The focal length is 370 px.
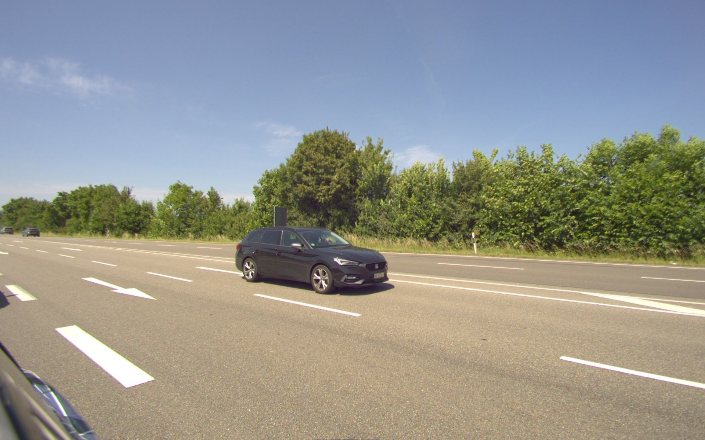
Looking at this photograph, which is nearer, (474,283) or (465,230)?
(474,283)

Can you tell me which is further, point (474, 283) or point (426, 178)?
point (426, 178)

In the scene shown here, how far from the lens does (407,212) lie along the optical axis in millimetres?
24623

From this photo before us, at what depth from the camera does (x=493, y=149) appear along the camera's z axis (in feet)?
82.5

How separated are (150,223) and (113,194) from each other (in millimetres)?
19208

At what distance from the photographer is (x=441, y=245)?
22.3 metres

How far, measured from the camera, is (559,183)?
64.4 ft

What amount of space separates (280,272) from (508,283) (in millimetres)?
5642

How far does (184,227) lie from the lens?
42989mm

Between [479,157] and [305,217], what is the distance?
14.2 metres

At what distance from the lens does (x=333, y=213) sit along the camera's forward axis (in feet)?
91.7

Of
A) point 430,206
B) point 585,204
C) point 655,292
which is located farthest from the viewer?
point 430,206

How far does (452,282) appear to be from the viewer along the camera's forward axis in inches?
370

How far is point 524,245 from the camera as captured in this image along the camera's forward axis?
1910cm

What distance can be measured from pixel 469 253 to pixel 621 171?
800cm

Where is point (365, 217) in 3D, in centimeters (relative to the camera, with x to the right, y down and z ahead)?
(132, -8, 2597)

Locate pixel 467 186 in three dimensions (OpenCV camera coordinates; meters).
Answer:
(7.25, -1.86, 21.99)

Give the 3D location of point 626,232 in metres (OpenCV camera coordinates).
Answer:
(12.28, 0.59, 16.09)

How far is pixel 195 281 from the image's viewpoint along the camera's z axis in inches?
394

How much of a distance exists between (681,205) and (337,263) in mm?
15620

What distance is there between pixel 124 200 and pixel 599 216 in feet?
200

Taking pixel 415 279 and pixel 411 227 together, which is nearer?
pixel 415 279

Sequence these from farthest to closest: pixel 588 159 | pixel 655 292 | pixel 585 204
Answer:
1. pixel 588 159
2. pixel 585 204
3. pixel 655 292
